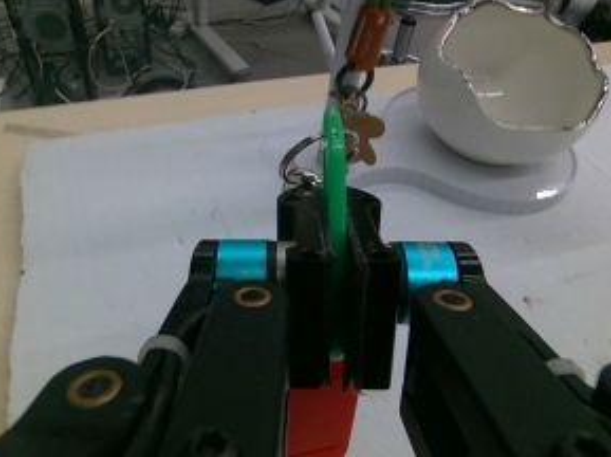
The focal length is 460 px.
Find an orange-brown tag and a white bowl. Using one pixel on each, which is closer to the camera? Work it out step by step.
Orange-brown tag: at (373, 22), depth ~ 26.7 cm
White bowl: at (512, 81), depth ~ 40.9 cm
Depths: 26.7 < 40.9
Closer: orange-brown tag
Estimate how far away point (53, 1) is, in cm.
127.4
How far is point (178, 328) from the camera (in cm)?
7.3
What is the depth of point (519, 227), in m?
0.35
